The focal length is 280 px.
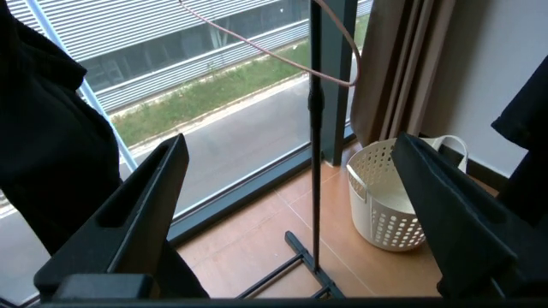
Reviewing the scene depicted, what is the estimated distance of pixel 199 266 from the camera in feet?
3.902

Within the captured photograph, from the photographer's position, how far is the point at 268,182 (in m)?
1.476
